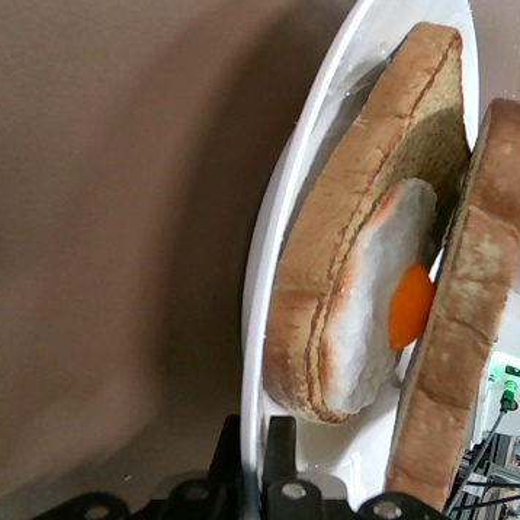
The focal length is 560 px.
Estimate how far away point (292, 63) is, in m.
0.18
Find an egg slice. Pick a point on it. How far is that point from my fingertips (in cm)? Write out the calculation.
Where the fingertips would meet: pixel (261, 448), depth ≈ 16.4 cm
Egg slice: pixel (390, 243), depth ≈ 19.4 cm
Ahead = object depth - fingertip depth = 19.4 - 16.4 = 3.0 cm
Right of the fingertips ≈ 4.2 cm
Down from the fingertips ≈ -6.0 cm
Straight-line distance = sqrt(ahead^2 + right^2 + down^2) = sqrt(3.0^2 + 4.2^2 + (-6.0)^2) = 7.9 cm
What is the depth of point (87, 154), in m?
0.12
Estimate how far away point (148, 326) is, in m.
0.14
